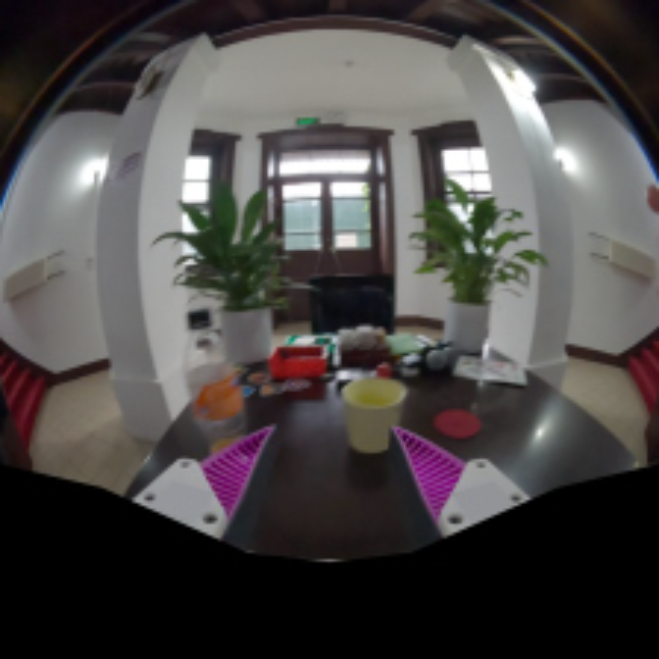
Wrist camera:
Query: So is the pale yellow cup at [372, 413] further from the camera than 0.13 m, would you say?
Result: Yes.
Query: Which of the red disc at [460, 422] and the dark round table at [310, 501] is at the front, depth-wise?
Result: The dark round table.
Query: If I'm looking through this camera, how far away is pixel [357, 172]?
Result: 3.445 m.
